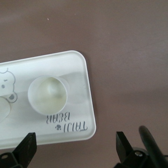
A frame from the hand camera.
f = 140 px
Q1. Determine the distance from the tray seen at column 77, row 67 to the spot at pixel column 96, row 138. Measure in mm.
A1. About 188 mm

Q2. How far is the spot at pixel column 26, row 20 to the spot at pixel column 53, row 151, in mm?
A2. About 339 mm

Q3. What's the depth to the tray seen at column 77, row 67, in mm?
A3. About 324 mm

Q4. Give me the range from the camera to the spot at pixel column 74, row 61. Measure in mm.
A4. About 323 mm

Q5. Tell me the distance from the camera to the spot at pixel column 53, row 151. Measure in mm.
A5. About 362 mm

